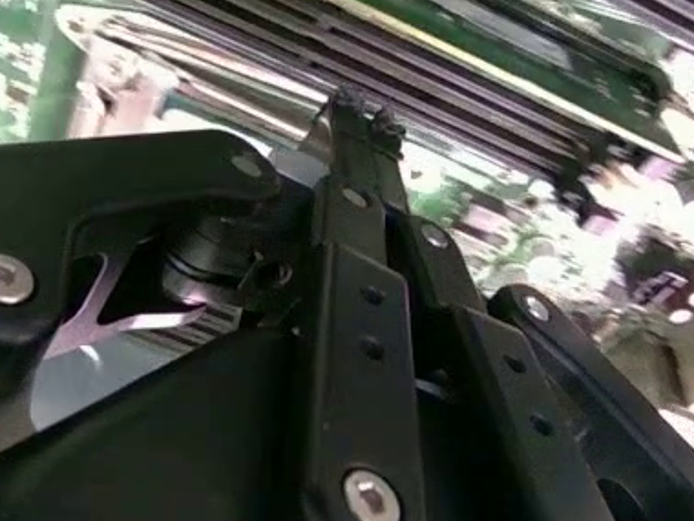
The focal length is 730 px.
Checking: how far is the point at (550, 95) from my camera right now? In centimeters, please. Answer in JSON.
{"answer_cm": 13.8}
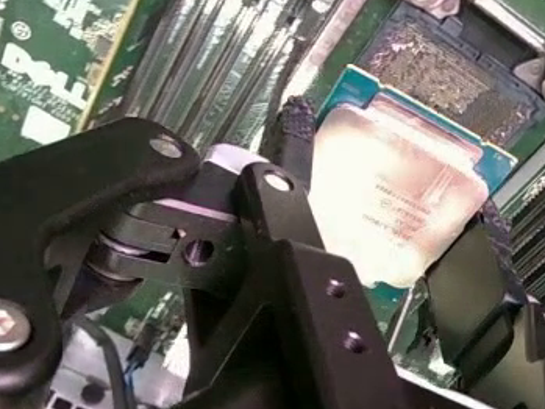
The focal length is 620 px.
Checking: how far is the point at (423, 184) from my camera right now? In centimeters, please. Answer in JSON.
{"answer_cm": 14.0}
